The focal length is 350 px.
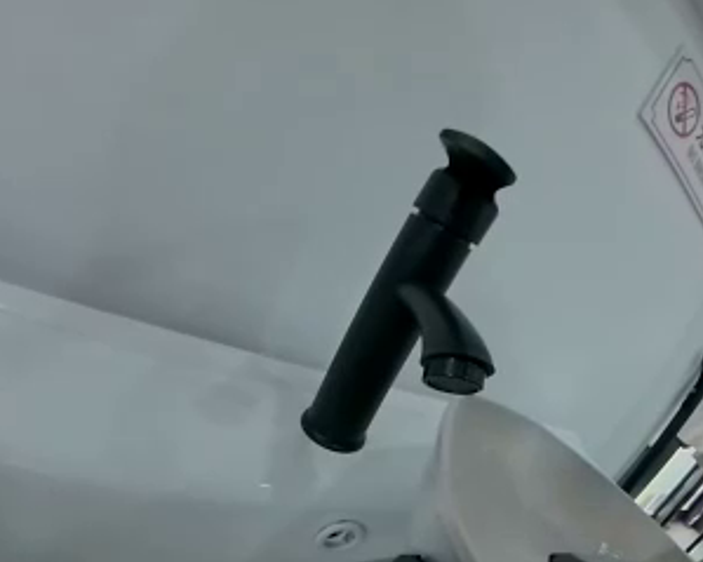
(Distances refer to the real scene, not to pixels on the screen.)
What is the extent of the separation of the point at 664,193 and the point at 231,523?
0.512 meters

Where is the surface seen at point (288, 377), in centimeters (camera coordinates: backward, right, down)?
(-26.9, -4.9, 6.9)

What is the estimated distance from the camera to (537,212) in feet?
1.023

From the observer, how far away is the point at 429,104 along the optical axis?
27.5 centimetres

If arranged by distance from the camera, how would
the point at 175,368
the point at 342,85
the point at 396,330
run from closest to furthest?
the point at 396,330
the point at 175,368
the point at 342,85

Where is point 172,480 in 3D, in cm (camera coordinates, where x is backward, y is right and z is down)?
(-17.3, -10.1, 9.6)

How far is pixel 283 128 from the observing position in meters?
0.267

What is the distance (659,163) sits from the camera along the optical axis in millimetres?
310

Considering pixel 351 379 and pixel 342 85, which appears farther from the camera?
pixel 342 85

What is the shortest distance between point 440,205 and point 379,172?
112mm

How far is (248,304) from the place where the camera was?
0.293 meters

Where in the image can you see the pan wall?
[509,494]

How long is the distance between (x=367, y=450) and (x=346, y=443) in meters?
0.031

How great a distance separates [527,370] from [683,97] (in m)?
0.374

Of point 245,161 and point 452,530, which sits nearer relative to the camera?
point 452,530

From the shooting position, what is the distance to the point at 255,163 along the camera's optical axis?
0.270 meters

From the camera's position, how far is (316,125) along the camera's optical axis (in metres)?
0.269

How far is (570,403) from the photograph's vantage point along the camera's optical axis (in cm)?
38.3
